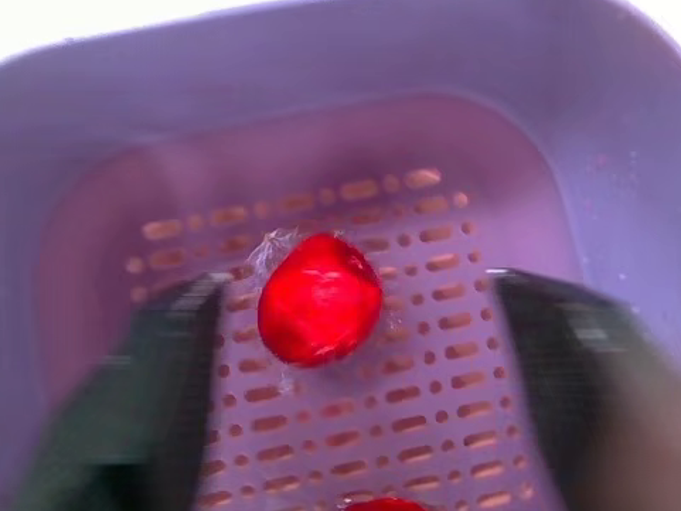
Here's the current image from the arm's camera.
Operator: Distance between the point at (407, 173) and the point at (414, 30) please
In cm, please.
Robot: 5.3 cm or so.
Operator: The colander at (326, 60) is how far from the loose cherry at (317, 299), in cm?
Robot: They're about 4.9 cm apart.
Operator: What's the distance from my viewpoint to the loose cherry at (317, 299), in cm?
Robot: It's about 12.0 cm away.
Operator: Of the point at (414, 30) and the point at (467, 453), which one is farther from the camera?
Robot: I think the point at (467, 453).
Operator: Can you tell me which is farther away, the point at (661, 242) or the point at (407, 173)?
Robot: That's the point at (407, 173).
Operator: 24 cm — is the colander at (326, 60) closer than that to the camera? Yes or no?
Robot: Yes.
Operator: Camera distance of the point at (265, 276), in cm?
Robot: Close to 14.5 cm.
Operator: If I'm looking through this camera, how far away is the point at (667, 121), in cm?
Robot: Looks like 10.1 cm.
